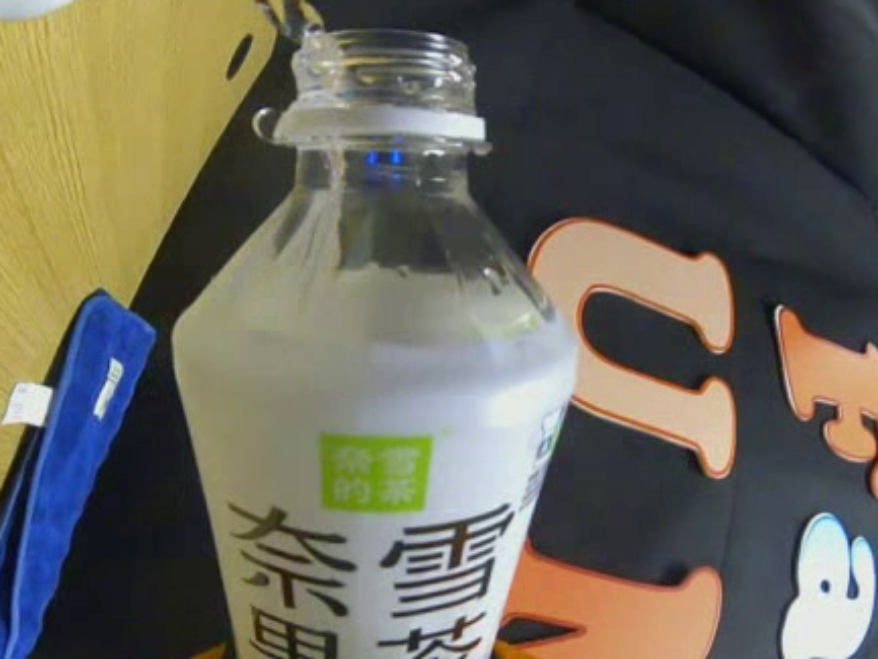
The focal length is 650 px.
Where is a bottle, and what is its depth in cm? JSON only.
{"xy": [378, 349], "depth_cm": 6.8}
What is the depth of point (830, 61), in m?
0.647
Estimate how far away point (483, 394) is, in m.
0.069
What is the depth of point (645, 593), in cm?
52.6
